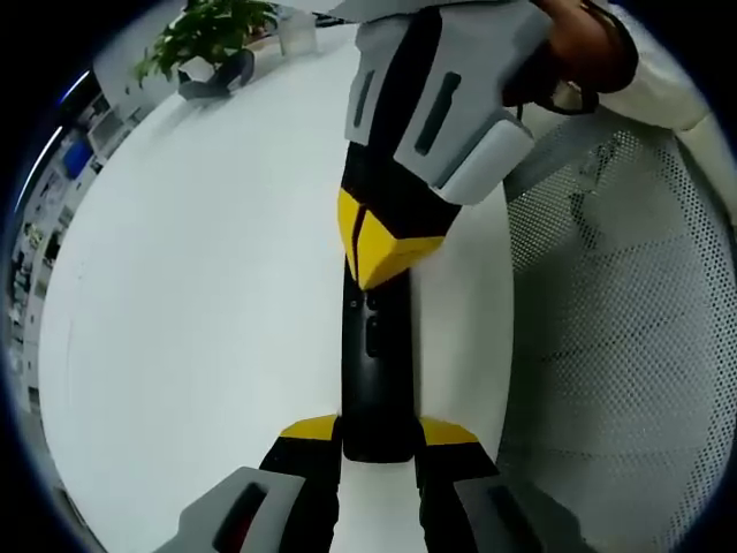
- viewer distance to the spot at pixel 401,266: 10 cm
- depth at the spot at pixel 386,491: 11 cm
- the spot at pixel 335,220 depth from viewpoint: 17 cm
- the spot at pixel 370,312 vs the spot at pixel 340,126 farther: The spot at pixel 340,126
- 3D distance between the remote at 373,380 and the spot at pixel 476,274: 10 cm
- the remote at 373,380 vs the spot at pixel 476,274 nearer: The remote at 373,380
- the spot at pixel 296,368 range from camera: 14 cm
